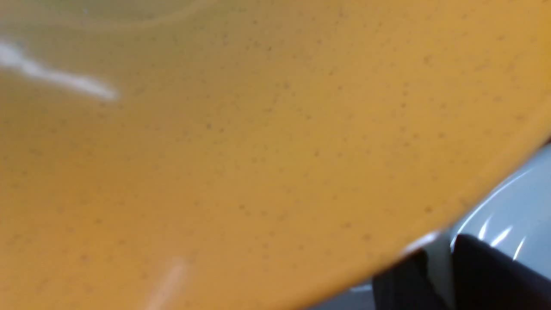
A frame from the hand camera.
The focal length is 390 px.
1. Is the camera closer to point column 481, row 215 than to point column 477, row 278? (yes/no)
No.
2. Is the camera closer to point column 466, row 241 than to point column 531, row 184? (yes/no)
Yes.
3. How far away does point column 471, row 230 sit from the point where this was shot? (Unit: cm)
Approximately 14.4cm.
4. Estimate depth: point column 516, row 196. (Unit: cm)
Approximately 14.7cm.
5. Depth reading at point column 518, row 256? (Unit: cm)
Approximately 14.5cm.
